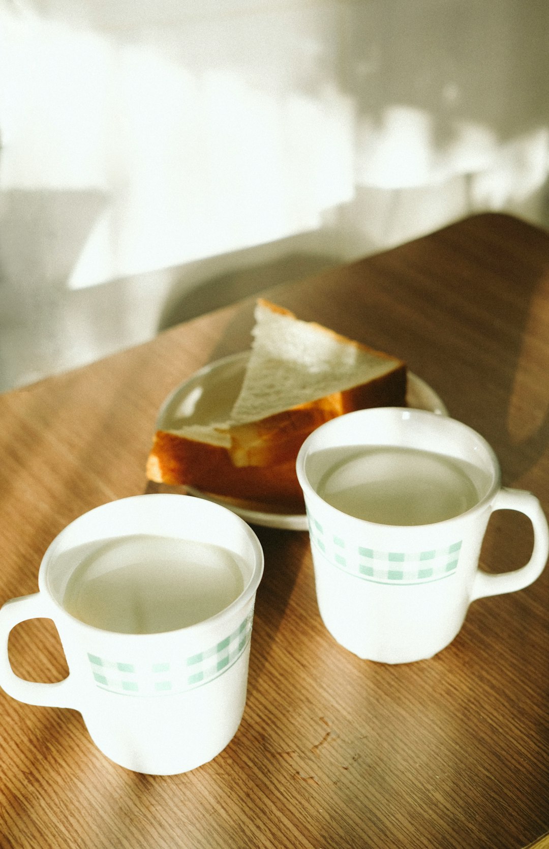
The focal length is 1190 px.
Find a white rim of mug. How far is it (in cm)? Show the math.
Location: (158, 633)
Edges: (38, 577), (262, 571)
Size in the image = √((262 − 38)² + (577 − 571)²) = 224 px
Actual size ≈ 8.3 cm
Distance from the camera = focal length × actual size ÷ size in the image = 1190 × 8.3 ÷ 224 = 44.1 cm
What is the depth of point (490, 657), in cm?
51.7
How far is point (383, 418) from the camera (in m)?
0.52
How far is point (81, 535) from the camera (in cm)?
47.0
